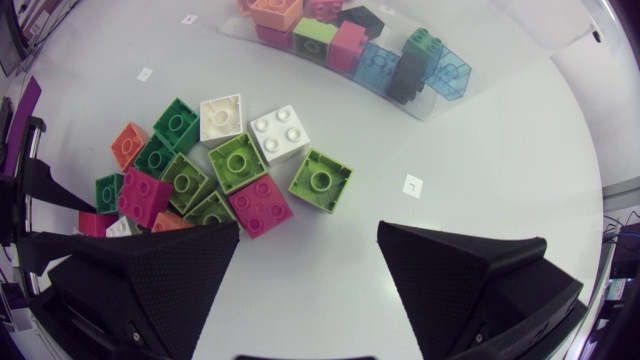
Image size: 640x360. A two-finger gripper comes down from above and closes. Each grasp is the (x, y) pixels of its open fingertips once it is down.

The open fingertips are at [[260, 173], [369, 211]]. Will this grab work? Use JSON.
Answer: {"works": false, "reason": "blocked"}

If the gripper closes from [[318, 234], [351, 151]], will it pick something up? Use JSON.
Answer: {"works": true}

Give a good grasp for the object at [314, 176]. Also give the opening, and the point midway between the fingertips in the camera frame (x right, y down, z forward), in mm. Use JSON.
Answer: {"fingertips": [[303, 213], [332, 155]], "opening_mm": 46, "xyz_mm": [5, 11, 157]}

